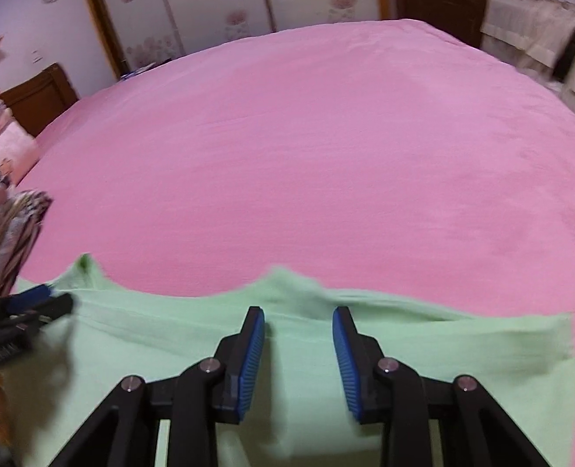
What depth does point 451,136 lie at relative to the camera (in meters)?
0.19

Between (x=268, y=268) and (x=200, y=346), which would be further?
(x=268, y=268)

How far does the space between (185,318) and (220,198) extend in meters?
0.10

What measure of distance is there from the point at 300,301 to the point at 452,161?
0.512 feet

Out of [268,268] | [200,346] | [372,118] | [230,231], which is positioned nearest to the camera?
[200,346]

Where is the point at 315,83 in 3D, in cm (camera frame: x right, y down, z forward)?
(3.6, -20.6, 32.5)

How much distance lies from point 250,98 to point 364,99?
6.21 inches

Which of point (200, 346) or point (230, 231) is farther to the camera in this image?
point (230, 231)

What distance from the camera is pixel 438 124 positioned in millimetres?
206

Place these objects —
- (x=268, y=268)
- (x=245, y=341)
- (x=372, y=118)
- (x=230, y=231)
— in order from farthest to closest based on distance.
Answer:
(x=372, y=118)
(x=230, y=231)
(x=268, y=268)
(x=245, y=341)

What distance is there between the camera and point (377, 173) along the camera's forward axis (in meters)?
0.18

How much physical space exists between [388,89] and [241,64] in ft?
1.30

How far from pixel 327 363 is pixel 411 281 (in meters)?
0.06

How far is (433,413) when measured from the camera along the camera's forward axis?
0.06 meters

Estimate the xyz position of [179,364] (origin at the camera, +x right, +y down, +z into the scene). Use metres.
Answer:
(-0.055, 0.065, 0.115)

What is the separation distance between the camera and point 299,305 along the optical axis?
4.78 inches

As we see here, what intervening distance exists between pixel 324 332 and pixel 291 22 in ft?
6.09

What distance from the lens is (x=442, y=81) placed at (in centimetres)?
27.0

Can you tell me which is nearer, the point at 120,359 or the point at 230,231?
the point at 120,359

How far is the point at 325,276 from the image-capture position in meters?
0.14

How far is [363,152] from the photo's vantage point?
197 mm

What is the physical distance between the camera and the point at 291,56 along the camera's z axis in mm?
478

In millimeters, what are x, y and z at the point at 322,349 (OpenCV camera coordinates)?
(15, 51, 108)
